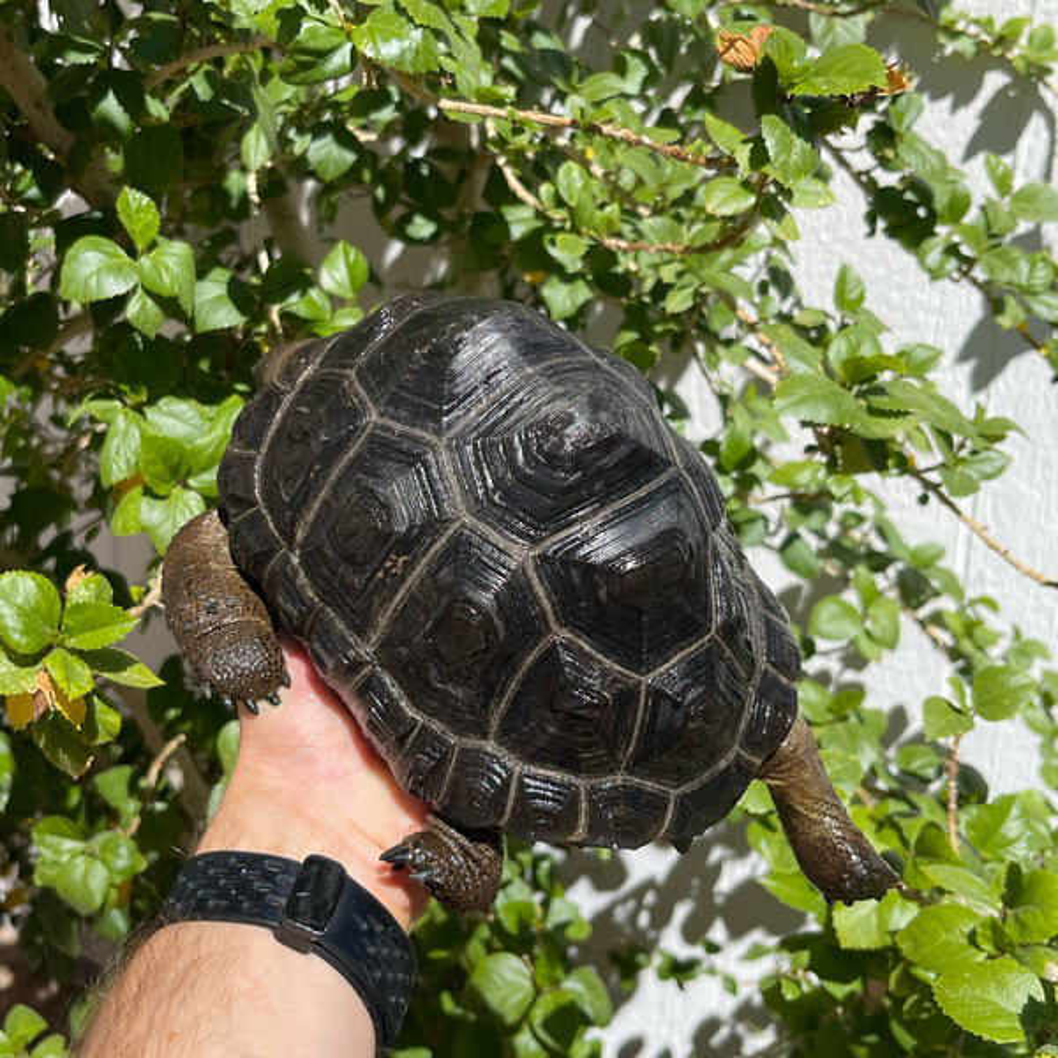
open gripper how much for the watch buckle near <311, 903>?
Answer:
0.013 metres.
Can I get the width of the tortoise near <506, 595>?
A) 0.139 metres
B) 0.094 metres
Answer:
A
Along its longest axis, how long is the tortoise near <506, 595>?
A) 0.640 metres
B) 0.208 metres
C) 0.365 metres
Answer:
B
